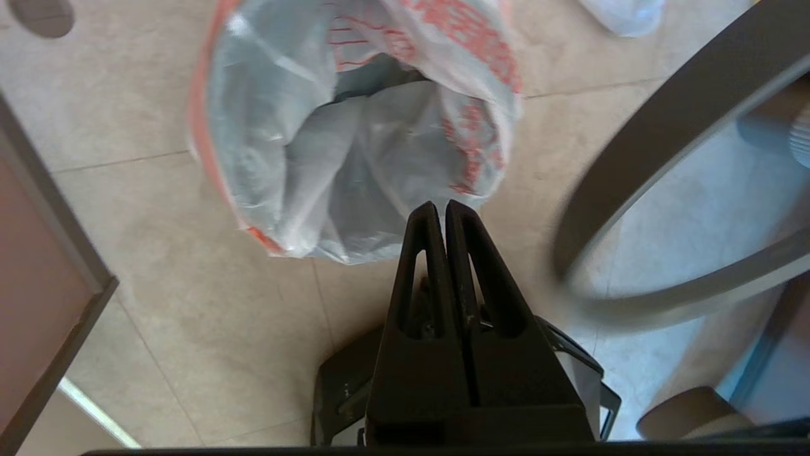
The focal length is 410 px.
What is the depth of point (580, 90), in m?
0.684
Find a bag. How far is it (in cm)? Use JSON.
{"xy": [355, 100], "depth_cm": 49.9}
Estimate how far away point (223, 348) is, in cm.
74.4
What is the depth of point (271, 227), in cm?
34.5
